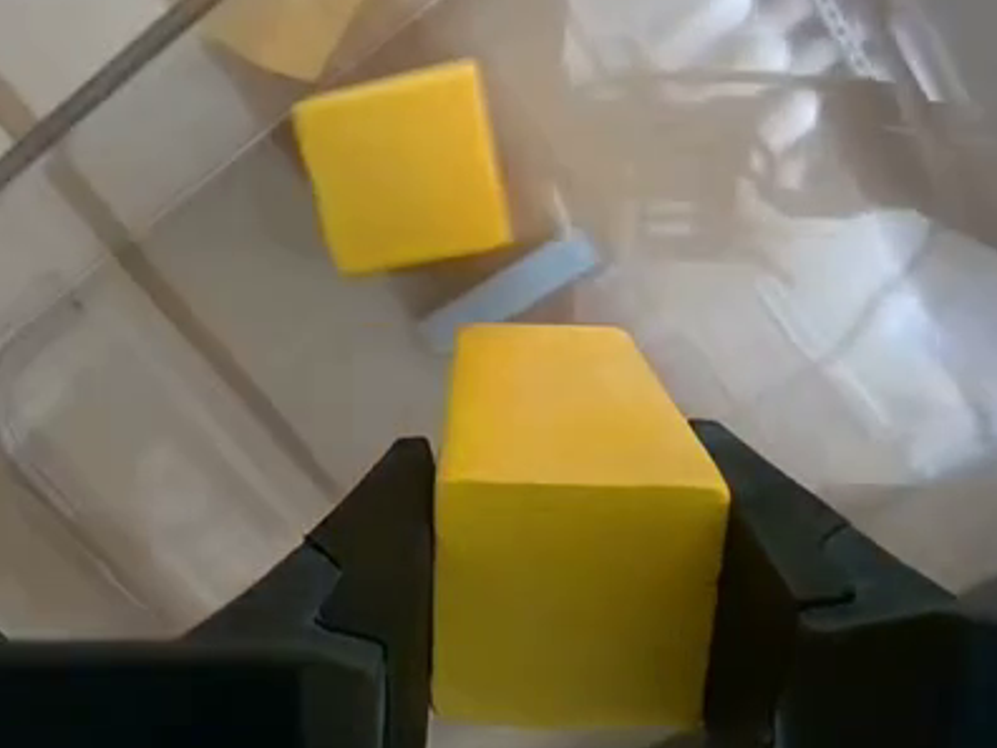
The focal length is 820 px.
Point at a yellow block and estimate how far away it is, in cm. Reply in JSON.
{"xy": [580, 510], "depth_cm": 7.5}
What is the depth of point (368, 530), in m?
0.08
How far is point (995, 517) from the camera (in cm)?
18.8
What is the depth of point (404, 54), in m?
0.15
